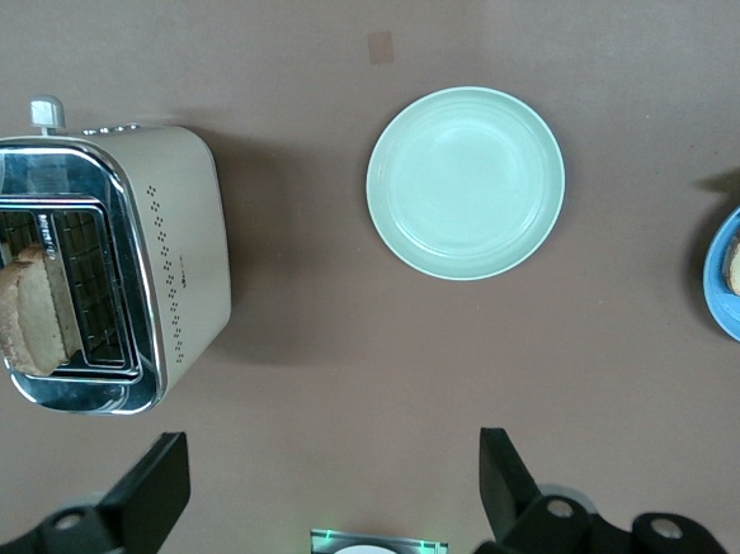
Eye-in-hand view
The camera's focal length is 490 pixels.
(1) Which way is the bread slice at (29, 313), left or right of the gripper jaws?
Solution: left
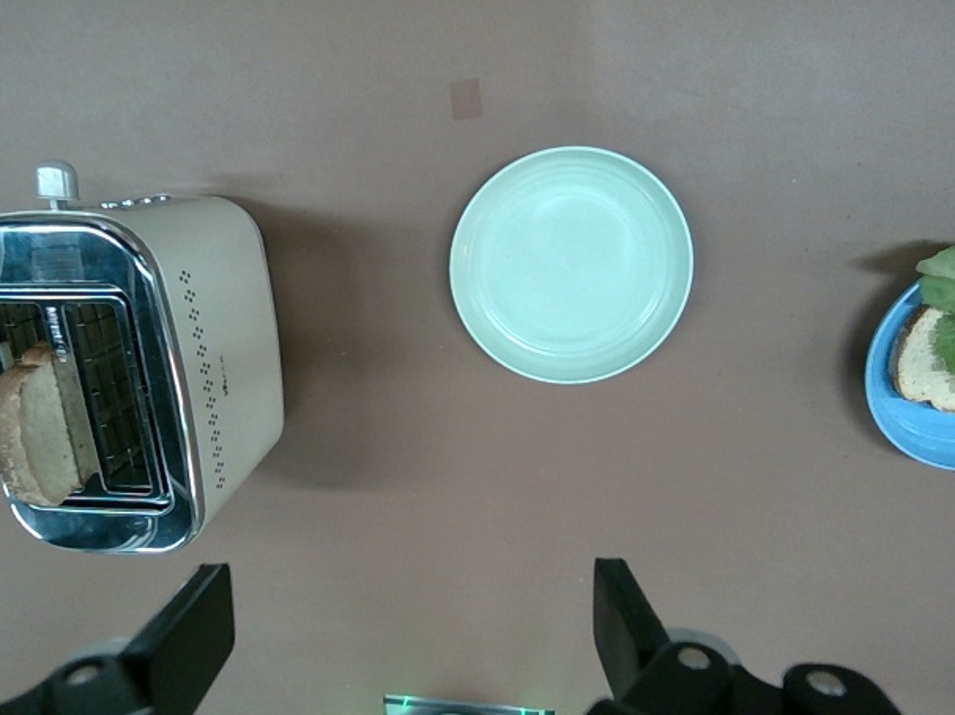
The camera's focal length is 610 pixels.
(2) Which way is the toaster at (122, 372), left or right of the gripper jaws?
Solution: left
